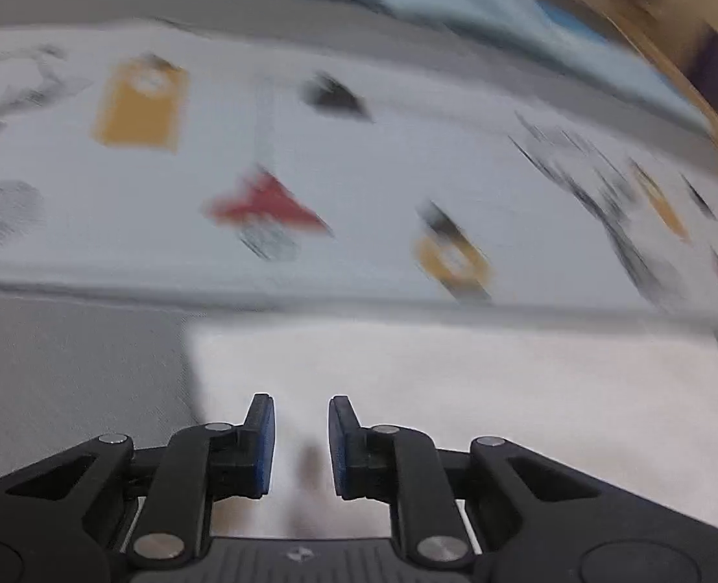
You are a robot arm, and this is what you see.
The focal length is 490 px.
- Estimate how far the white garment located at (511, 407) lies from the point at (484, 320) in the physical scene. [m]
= 0.066
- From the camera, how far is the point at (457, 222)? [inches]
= 14.9
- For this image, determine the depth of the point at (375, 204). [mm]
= 359
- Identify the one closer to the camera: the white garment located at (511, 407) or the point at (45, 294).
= point at (45, 294)
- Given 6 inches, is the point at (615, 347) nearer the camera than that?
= No.
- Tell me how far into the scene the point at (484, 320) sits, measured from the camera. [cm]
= 33.0
